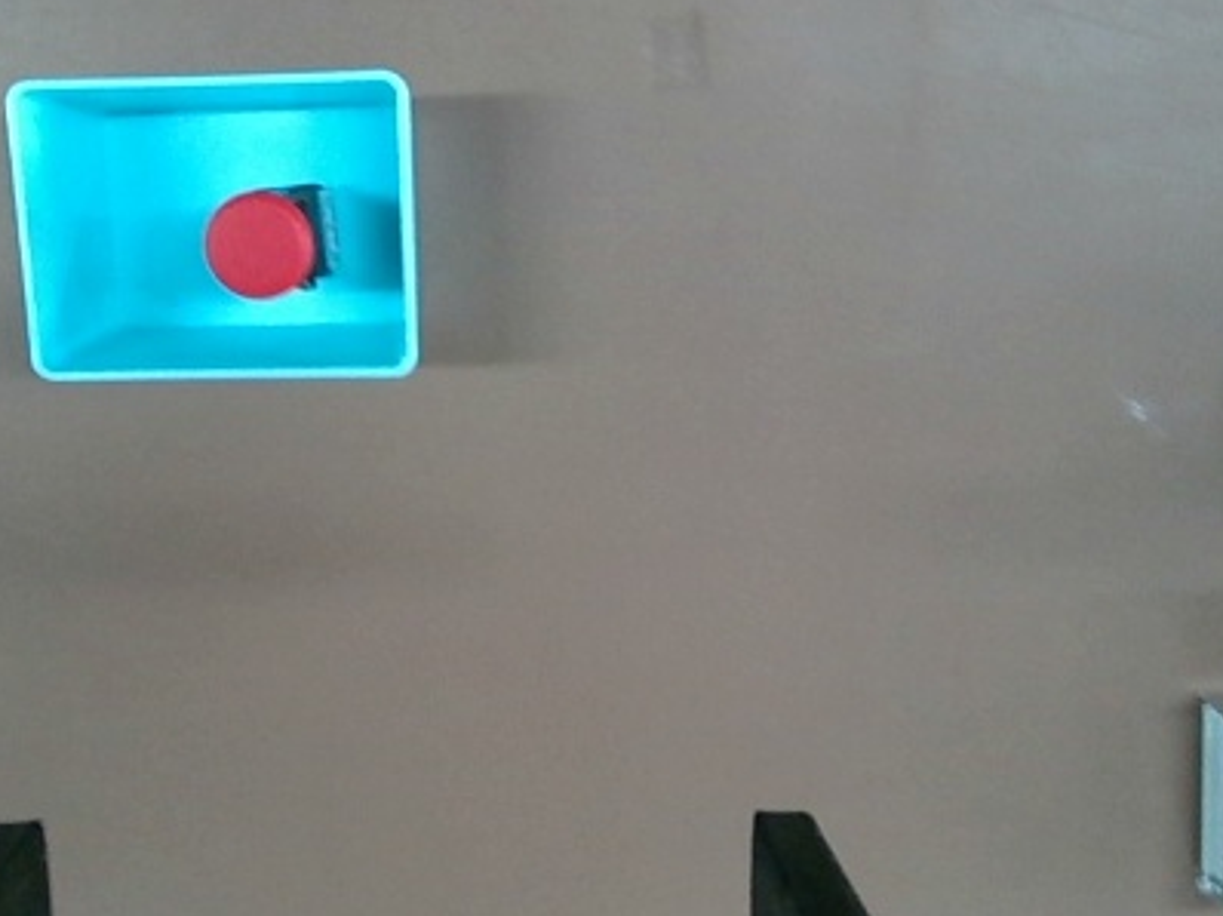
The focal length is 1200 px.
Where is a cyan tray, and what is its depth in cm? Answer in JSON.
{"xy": [216, 87], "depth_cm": 42.2}
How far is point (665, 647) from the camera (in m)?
0.53
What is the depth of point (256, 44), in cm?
48.3
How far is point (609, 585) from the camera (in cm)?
52.1
